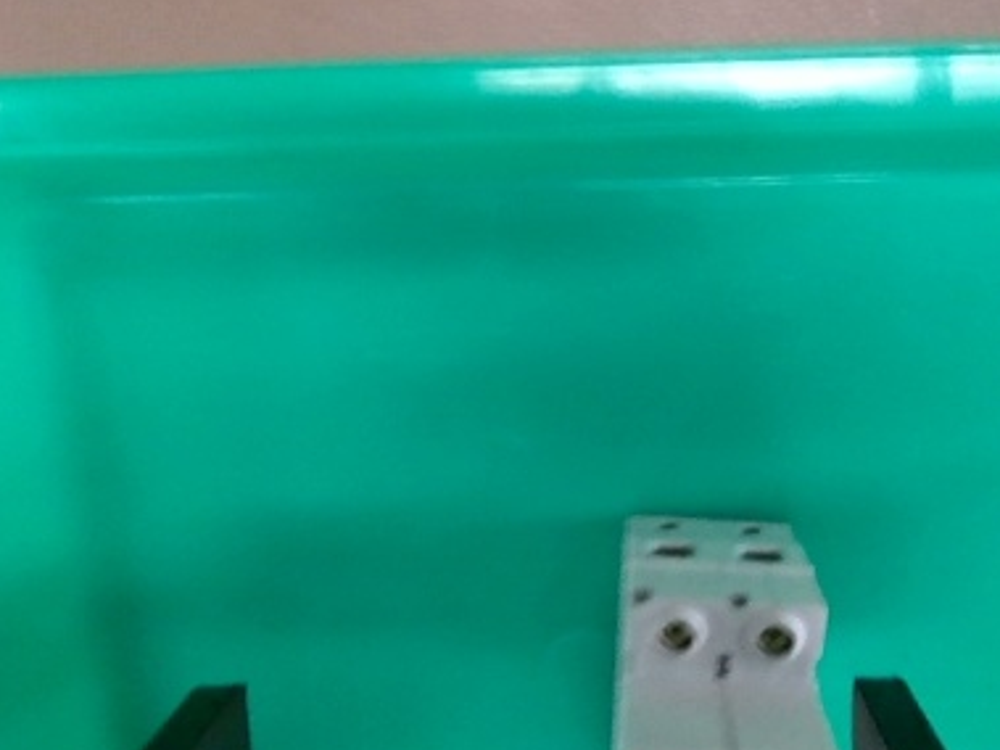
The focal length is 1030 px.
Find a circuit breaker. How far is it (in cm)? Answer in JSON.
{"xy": [718, 732], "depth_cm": 17.4}
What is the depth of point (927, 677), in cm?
23.3
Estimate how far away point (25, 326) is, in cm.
21.3
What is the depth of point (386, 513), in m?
0.225
